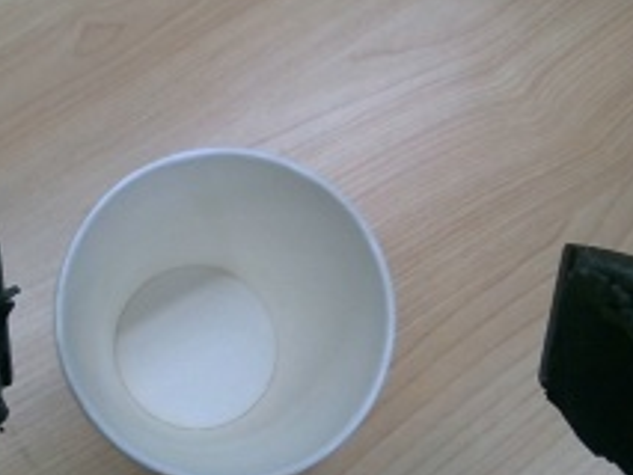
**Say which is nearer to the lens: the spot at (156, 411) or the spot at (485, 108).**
the spot at (156, 411)

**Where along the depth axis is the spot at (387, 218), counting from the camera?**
roughly 9.4 inches

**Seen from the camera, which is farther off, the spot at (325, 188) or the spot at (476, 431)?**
the spot at (476, 431)

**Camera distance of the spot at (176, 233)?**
roughly 7.0 inches

